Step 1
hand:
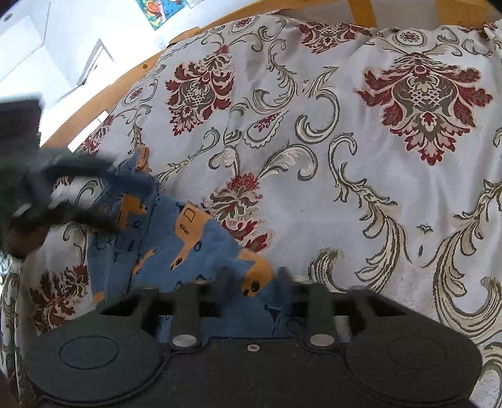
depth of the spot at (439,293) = 11 centimetres.
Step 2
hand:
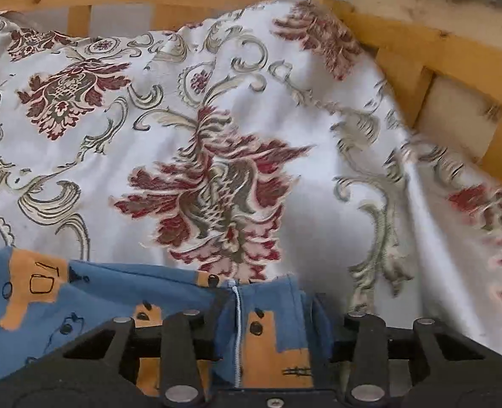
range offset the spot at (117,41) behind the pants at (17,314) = 37 centimetres.
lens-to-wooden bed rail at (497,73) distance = 23 centimetres.
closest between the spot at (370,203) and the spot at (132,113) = The spot at (370,203).
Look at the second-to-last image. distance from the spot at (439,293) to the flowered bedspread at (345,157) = 16 centimetres.
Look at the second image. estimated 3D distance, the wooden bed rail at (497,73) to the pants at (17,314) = 44 centimetres.
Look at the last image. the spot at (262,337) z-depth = 13 centimetres.
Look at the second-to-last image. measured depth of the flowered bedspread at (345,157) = 22 centimetres.
